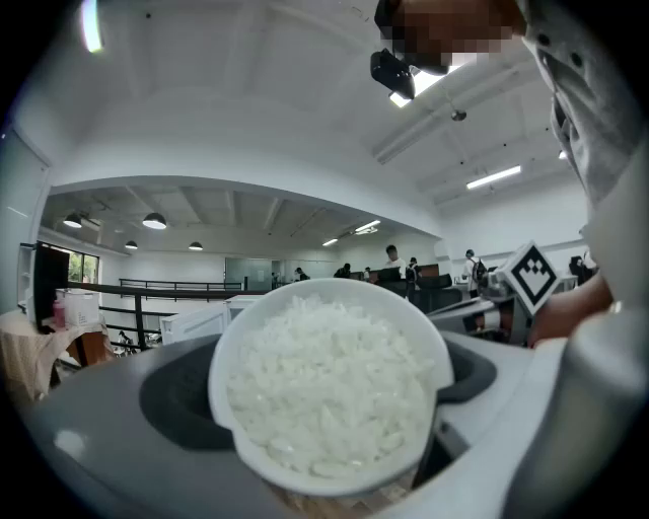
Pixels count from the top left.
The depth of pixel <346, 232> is 5.99 m.
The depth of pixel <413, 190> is 3.30 m.
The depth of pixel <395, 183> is 2.94 m.
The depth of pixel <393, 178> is 2.94 m.
